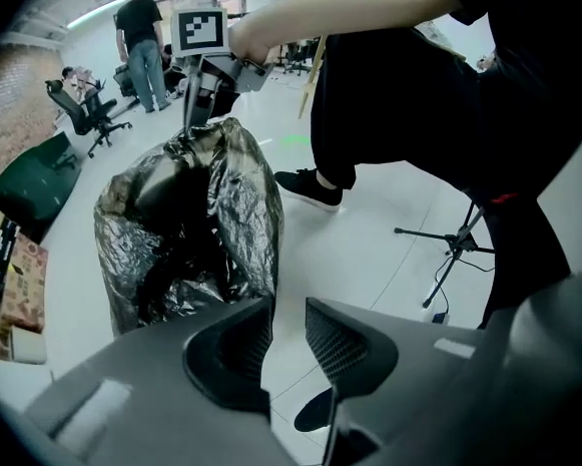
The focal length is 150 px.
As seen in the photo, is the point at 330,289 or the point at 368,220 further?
the point at 368,220

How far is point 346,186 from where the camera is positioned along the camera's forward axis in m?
0.459

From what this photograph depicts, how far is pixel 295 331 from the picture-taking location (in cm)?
37.6

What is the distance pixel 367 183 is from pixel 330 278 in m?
0.508

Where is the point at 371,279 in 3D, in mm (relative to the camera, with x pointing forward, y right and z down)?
(456, 263, 152)

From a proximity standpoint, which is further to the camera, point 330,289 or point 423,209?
point 423,209

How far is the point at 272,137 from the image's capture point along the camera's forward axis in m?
0.837

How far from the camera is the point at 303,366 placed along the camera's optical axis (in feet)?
1.079

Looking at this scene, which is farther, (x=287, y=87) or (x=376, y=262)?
(x=287, y=87)

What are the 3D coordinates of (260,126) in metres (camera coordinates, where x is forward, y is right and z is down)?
(0.913, -0.208, -0.746)

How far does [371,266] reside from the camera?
478 millimetres

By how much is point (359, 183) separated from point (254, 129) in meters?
0.769

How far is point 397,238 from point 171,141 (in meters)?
0.732

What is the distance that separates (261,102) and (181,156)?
5.129 feet

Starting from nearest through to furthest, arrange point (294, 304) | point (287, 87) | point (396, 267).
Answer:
1. point (294, 304)
2. point (396, 267)
3. point (287, 87)

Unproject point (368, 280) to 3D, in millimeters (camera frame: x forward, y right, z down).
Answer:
(454, 251, 154)

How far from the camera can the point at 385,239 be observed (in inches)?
21.00

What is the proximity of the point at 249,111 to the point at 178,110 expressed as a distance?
3.294 ft

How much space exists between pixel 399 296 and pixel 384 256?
0.488 feet

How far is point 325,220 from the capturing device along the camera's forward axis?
0.554 m

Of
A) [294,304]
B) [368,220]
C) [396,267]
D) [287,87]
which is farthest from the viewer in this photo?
[287,87]

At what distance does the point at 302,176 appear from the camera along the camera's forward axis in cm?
52.7

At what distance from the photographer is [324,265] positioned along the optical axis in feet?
1.554
